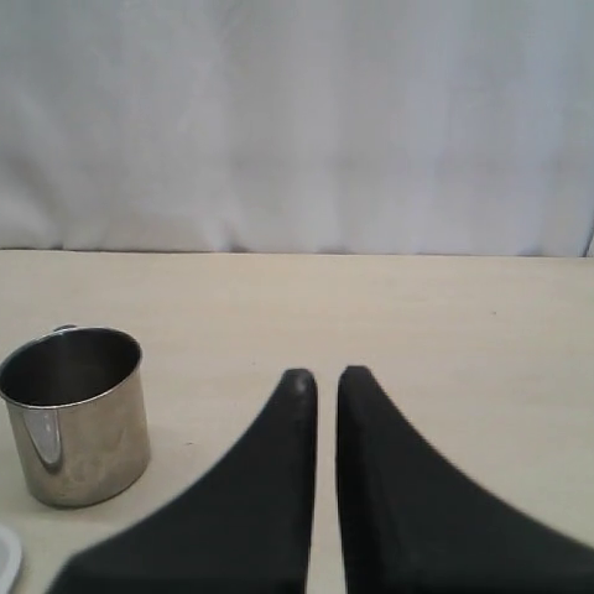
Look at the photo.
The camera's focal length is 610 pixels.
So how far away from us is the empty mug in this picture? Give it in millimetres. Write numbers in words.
Three hundred fifty millimetres
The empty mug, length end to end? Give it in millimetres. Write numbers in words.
One hundred thirteen millimetres
